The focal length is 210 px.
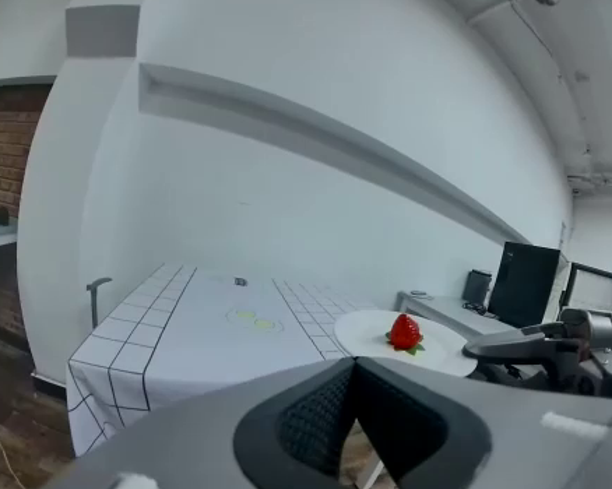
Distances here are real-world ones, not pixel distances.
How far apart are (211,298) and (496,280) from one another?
1.38 meters

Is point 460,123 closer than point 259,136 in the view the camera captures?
No

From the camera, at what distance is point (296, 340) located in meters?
0.48

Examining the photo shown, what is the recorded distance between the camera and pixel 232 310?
533 millimetres

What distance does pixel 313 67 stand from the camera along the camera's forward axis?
24.58 inches

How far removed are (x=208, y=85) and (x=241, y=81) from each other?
9.8 centimetres

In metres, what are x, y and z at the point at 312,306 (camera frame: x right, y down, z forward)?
(0.016, 0.204, 0.680)

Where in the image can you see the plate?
(368,330)

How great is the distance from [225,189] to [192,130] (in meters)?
0.20

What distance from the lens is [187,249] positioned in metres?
0.67

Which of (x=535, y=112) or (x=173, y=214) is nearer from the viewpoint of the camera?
(x=173, y=214)

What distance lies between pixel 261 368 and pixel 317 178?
56.1 cm

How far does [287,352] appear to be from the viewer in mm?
422

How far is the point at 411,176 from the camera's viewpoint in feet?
2.50

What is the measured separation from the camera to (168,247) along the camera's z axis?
25.68 inches

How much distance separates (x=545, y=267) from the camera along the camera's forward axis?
62.6cm

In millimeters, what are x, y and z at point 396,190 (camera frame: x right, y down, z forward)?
(343, -217, 758)

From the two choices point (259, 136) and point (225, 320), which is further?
point (259, 136)
